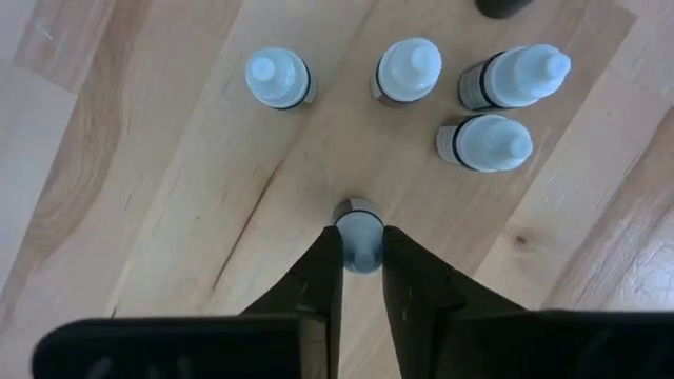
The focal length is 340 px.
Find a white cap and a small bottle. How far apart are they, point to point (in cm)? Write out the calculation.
White cap: at (411, 63), depth ≈ 9.2 cm
Small bottle: at (520, 75), depth ≈ 9.3 cm
Difference across the image ≈ 3.0 cm
Depth difference = 9.3 − 9.2 = 0.1 cm
Straight-line distance = √(difference across the image² + depth difference²) = √(3.0² + 0.1²) = 3.0 cm
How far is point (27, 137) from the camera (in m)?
0.139
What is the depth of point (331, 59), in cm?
13.1
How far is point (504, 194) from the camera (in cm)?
13.8
